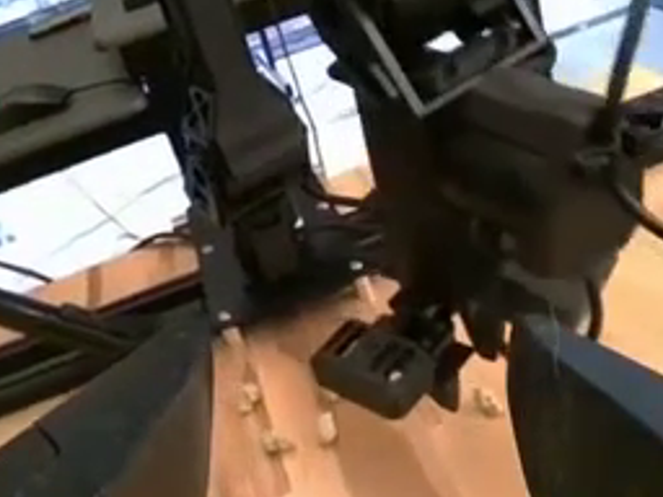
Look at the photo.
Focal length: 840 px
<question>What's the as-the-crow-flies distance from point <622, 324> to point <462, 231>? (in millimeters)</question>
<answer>Roughly 214 mm.</answer>
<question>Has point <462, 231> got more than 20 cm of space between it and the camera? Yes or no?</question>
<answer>yes</answer>
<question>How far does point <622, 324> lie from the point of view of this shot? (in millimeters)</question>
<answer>Close to 541 mm.</answer>
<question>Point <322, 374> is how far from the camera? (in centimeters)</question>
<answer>The depth is 42.0 cm.</answer>
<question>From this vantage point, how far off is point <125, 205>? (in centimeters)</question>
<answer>Around 273.0 cm.</answer>
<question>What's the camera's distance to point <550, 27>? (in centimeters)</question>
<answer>Close to 324.6 cm.</answer>
